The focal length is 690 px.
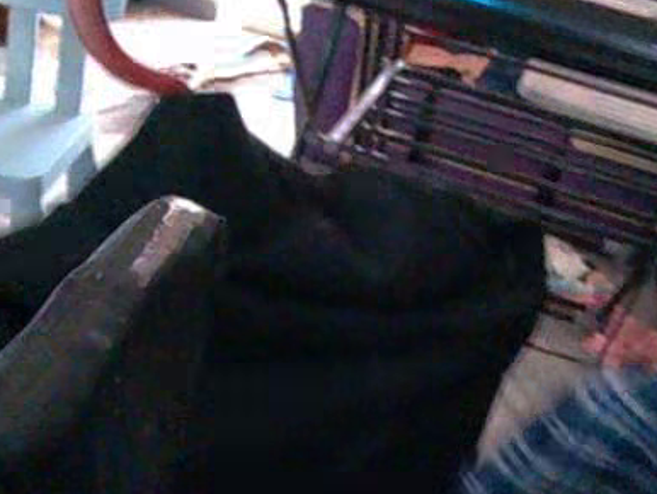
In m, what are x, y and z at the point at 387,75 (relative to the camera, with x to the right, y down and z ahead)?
(0.084, -0.245, 0.981)

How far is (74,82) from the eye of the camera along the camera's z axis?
1.187m

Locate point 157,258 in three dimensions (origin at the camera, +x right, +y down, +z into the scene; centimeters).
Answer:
(-1.9, 0.1, 8.0)

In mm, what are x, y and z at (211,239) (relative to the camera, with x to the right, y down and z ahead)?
(-16, -1, 95)

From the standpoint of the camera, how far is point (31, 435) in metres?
0.059

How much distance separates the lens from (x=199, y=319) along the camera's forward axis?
94 millimetres

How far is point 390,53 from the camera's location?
39.55 inches

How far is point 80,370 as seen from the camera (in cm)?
6.4

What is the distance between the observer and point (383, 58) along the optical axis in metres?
1.006

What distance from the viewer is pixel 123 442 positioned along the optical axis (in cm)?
7.2

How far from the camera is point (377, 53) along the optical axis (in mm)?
1007

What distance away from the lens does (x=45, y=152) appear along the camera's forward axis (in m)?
1.080
